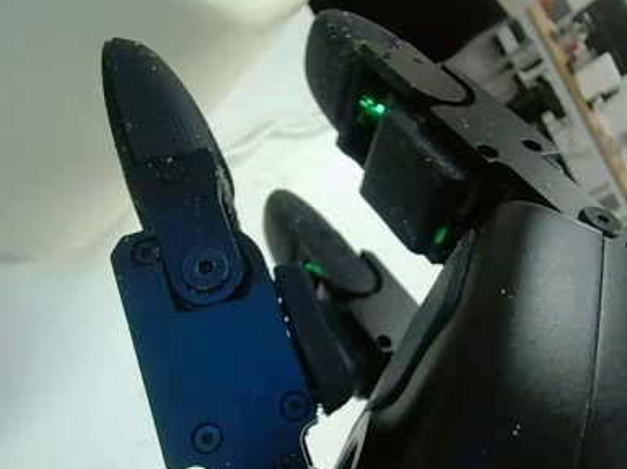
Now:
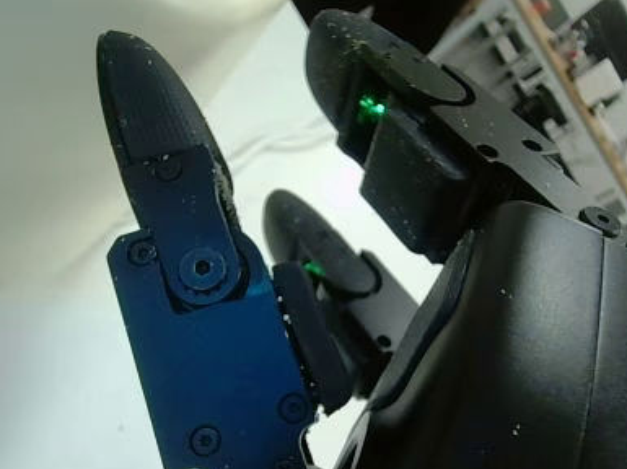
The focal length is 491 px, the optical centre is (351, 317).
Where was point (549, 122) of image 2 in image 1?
[548, 115]
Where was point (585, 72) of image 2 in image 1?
[585, 65]
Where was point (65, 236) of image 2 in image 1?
[93, 213]
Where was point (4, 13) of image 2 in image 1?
[56, 6]
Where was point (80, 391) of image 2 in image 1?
[100, 360]
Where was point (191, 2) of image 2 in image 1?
[228, 3]
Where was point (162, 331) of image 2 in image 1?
on the gripper
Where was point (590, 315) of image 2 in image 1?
on the gripper
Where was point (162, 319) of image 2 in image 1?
on the gripper
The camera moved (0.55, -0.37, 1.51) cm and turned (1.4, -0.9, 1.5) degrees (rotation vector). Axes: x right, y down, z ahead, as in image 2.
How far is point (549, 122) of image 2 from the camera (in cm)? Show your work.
Match in image 1: (548, 115)
Lens distortion: small
Without the rotation = (548, 115) rotated by (-1.4, 0.9, -1.5) degrees = (550, 123)
Parallax in x = 550 - 549 = 1 px, too small to triangulate
Depth ≈ 292.0 cm
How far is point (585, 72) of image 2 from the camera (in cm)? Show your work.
Match in image 1: (585, 65)
Lens distortion: small
Without the rotation = (585, 65) rotated by (-1.4, 0.9, -1.5) degrees = (585, 72)
Parallax in x = 585 - 585 = 0 px, too small to triangulate
Depth ≈ 253.9 cm
